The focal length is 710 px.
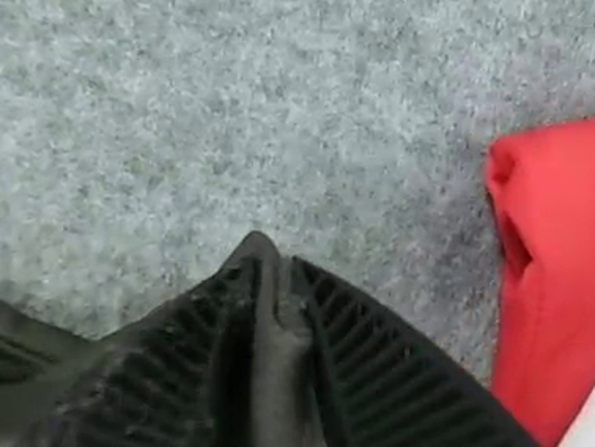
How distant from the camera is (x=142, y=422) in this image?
9.5cm

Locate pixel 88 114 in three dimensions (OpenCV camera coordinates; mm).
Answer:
(-44, -23, 154)

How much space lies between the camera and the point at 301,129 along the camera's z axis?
161 millimetres

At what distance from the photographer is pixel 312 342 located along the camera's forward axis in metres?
0.121

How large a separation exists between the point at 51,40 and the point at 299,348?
8.4 centimetres

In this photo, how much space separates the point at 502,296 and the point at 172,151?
0.271 ft

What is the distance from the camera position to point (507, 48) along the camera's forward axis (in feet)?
0.542

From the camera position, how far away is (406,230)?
167 mm

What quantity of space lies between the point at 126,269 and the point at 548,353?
0.090 meters

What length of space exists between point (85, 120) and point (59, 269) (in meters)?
0.033

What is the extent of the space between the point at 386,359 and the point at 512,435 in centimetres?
2.3

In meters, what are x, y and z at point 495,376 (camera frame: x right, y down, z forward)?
(0.043, 0.033, 0.155)

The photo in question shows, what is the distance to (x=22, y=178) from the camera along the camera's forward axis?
0.154 meters

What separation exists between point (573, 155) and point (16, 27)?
0.390 ft

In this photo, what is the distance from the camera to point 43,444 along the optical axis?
3.51 inches

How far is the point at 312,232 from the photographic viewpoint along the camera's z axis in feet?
0.540

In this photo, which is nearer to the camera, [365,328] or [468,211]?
[365,328]

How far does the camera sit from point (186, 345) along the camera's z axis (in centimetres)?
11.0

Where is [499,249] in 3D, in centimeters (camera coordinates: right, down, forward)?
(4.9, 0.6, 17.3)

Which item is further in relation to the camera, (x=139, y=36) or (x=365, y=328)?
(x=139, y=36)

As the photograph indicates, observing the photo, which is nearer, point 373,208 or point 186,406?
point 186,406
